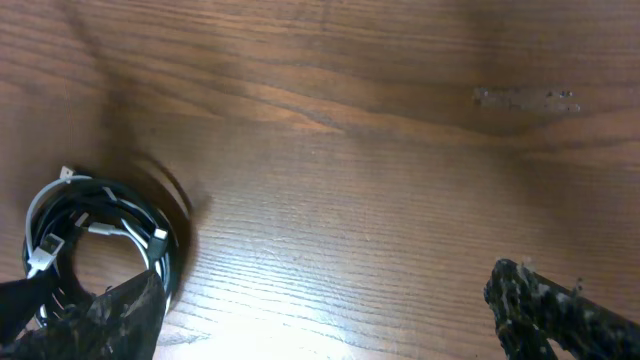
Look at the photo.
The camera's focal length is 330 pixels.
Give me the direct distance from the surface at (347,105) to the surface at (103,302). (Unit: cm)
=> My estimate is 22.5 centimeters.
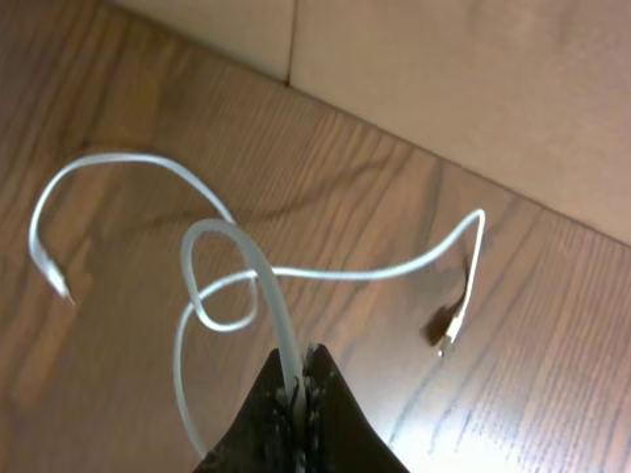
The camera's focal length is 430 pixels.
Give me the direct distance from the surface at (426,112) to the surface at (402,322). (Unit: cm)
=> My estimate is 14.2 centimeters.
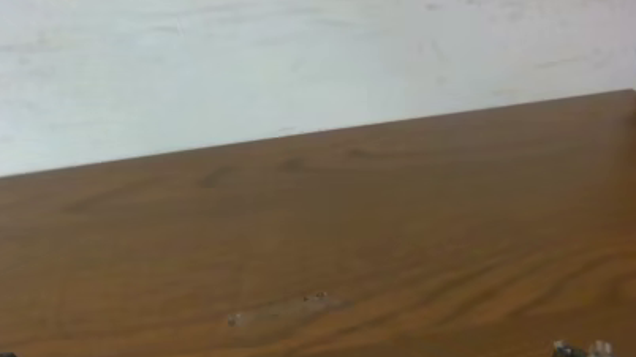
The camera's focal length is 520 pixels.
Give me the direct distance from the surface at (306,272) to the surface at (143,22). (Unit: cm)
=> My estimate is 33.1 centimeters.
